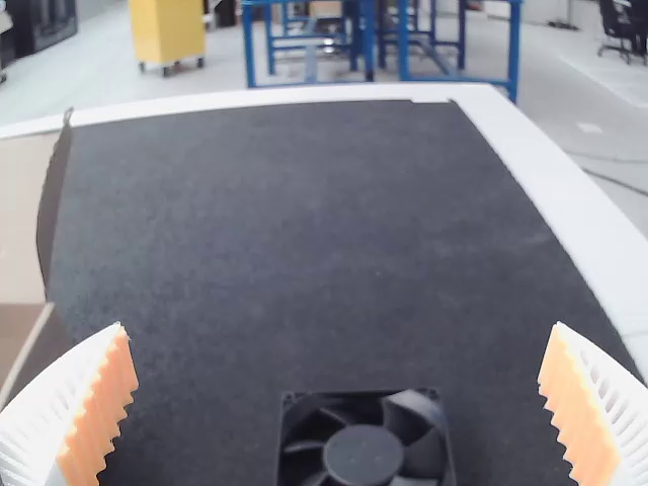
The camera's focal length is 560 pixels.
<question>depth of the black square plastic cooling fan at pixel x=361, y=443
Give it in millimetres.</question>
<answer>I'd estimate 283 millimetres.</answer>
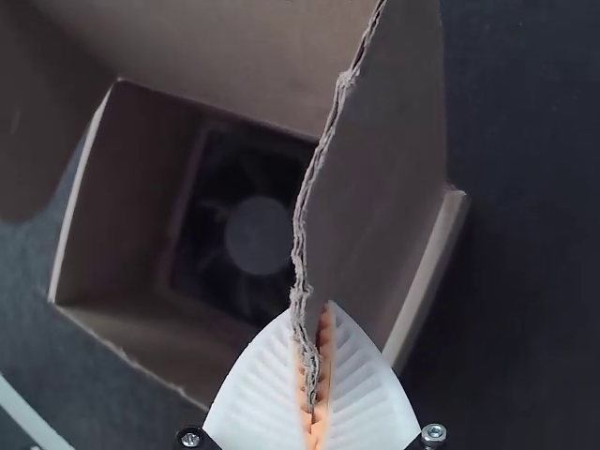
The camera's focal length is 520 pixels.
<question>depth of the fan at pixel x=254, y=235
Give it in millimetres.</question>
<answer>I'd estimate 288 millimetres.</answer>
